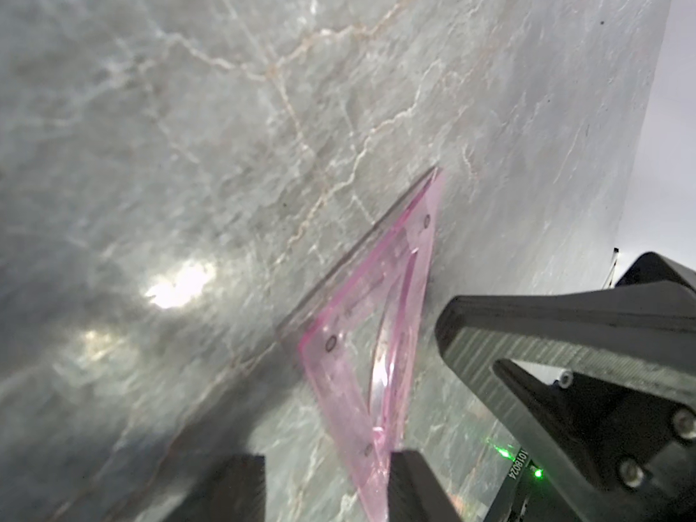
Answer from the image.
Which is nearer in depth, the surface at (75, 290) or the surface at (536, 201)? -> the surface at (75, 290)
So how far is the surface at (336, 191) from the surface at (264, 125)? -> 1.0 in
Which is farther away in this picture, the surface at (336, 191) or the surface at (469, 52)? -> the surface at (469, 52)
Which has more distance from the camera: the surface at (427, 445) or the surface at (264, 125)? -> the surface at (427, 445)
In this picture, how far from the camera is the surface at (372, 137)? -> 4.0 in
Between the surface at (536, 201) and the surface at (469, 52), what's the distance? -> 4.4 in
